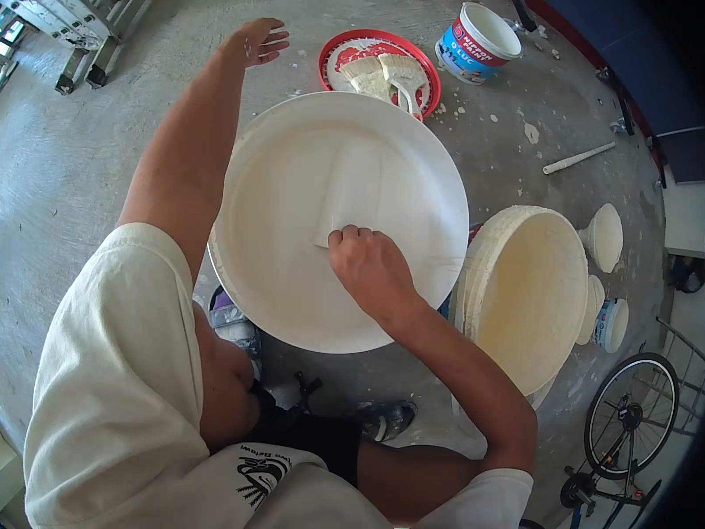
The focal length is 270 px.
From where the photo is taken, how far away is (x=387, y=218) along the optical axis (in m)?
0.382

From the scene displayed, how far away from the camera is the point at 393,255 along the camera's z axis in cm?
27.7

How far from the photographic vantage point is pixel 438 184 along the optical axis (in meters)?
0.329

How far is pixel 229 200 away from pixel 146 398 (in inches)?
10.67

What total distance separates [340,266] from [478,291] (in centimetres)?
17.5

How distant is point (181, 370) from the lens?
0.381 feet

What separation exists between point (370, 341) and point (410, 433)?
558 mm

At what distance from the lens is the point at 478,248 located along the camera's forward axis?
335mm

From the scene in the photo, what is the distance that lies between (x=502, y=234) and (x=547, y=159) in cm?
66.7

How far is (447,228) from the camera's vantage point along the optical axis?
0.340 m

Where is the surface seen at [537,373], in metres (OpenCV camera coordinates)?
(0.362, 0.201, 0.398)

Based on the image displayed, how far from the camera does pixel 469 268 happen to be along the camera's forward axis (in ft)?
1.091

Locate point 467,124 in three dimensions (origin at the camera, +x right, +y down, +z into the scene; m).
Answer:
(0.321, -0.368, 0.608)

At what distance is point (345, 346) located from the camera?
29.0cm

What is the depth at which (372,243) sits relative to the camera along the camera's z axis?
0.902ft

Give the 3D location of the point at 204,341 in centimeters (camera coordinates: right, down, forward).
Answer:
(-11.1, 5.9, 17.8)
